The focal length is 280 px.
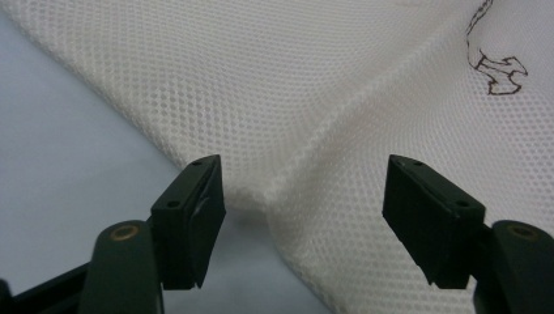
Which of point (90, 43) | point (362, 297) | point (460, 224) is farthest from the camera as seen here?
point (90, 43)

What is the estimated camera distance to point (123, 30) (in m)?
0.159

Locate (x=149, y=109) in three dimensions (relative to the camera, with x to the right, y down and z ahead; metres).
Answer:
(-0.060, -0.023, 0.133)

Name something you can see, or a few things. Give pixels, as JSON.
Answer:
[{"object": "mesh", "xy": [340, 131]}]

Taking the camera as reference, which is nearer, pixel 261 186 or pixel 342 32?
pixel 261 186

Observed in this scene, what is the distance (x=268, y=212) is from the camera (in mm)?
109

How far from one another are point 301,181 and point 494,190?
0.130 meters

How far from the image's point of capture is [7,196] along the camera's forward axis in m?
0.118

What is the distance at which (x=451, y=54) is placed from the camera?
205 mm

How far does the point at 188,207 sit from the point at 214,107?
81mm

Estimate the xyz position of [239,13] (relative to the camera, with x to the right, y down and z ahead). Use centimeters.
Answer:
(-2.4, -9.0, 17.8)

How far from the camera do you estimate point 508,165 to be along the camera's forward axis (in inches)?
6.94

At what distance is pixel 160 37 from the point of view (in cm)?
16.1

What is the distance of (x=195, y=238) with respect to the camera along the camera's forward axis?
0.233 feet

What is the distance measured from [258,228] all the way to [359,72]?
0.116 metres

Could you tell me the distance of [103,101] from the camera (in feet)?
0.469

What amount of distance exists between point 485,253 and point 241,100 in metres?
0.118

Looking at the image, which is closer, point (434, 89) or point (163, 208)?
point (163, 208)
